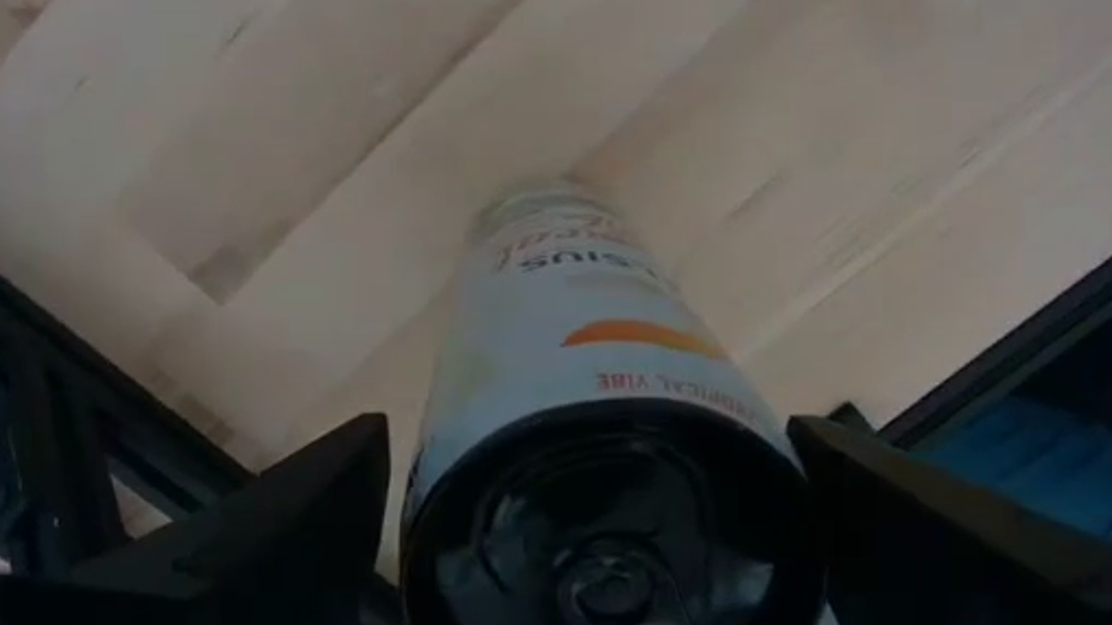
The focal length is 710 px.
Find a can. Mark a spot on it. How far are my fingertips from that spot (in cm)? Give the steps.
Where the fingertips would meet: at (603, 452), depth ≈ 11.0 cm
Can: at (612, 560), depth ≈ 8.9 cm
Ahead = object depth - fingertip depth = 8.9 - 11.0 = -2.1 cm
Right of the fingertips ≈ -0.1 cm
Down from the fingertips ≈ 1.0 cm
Straight-line distance = √(ahead² + right² + down²) = √((-2.1)² + (-0.1)² + 1.0²) = 2.3 cm
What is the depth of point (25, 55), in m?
0.20
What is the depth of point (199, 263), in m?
0.23
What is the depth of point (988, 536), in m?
0.07
